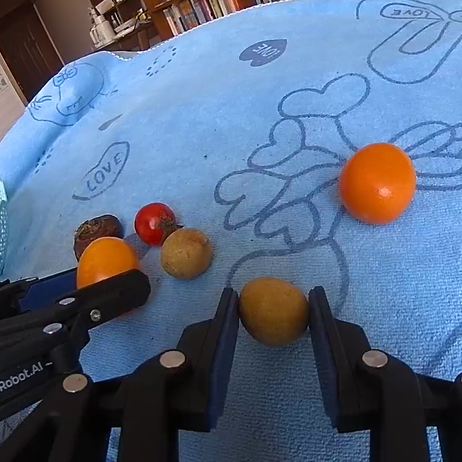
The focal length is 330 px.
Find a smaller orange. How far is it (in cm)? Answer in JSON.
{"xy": [378, 183], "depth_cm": 14.2}
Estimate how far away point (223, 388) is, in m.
0.079
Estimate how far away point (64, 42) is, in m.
3.676
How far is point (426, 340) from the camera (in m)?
0.112
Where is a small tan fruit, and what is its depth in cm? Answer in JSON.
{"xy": [275, 311], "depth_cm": 11.2}
